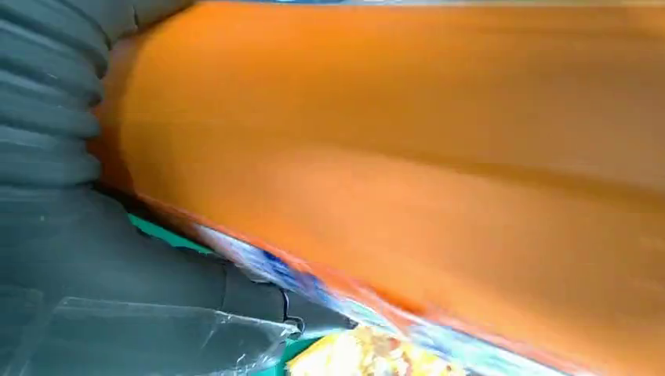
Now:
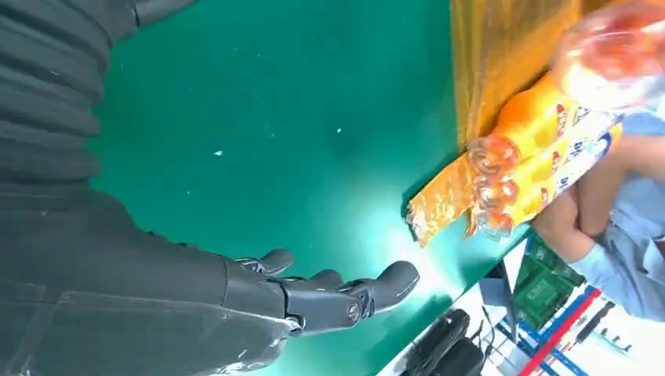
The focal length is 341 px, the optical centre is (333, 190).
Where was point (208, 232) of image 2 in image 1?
out of view
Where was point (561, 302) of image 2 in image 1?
out of view
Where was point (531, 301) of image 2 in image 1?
out of view
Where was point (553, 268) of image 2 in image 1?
out of view
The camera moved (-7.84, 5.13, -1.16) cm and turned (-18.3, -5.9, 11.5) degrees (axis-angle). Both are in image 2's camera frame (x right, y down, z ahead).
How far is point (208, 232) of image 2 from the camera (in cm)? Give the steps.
Same point in image 1: out of view, so can't triangulate
Depth by eye ≈ 28.7 cm
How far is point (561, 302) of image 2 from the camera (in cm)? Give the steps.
Same point in image 1: out of view, so can't triangulate
Depth by eye ≈ 199.8 cm
